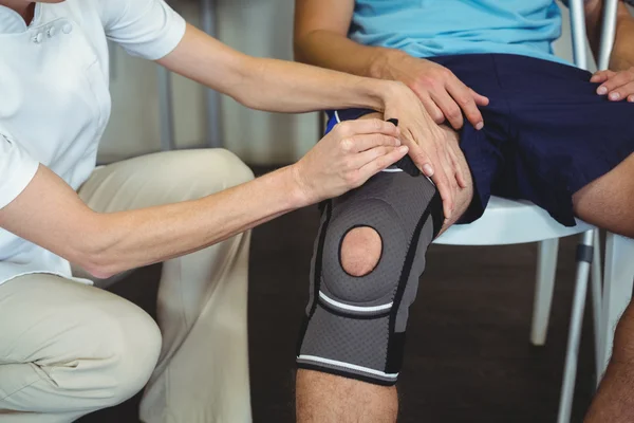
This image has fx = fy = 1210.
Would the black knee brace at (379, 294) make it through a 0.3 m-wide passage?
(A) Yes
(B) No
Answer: (A) Yes
